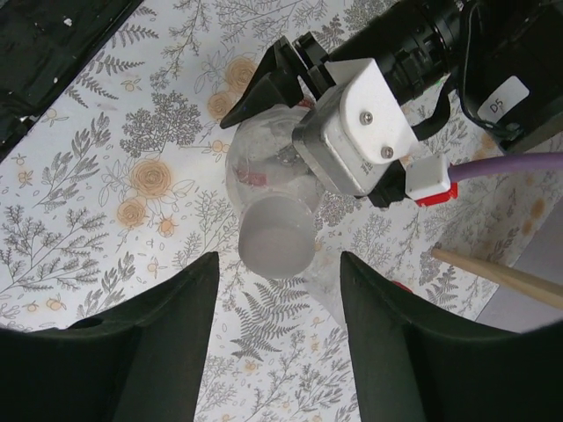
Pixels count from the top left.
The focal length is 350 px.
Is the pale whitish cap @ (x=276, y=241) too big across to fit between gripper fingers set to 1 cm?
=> yes
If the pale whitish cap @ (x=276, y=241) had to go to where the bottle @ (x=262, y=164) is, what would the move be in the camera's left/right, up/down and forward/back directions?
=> 0.8 cm to the left, 3.6 cm up and 3.8 cm forward
